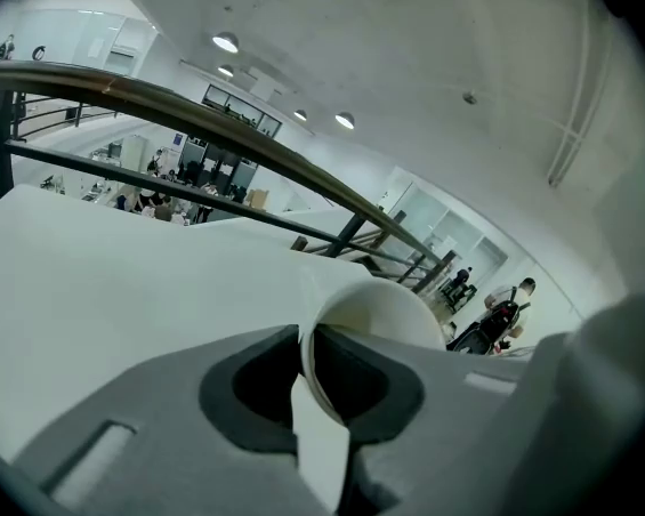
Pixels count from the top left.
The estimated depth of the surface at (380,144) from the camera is 14.2 ft.
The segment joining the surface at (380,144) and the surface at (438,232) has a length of 10.9 ft.
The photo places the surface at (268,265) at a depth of 1.5 ft.
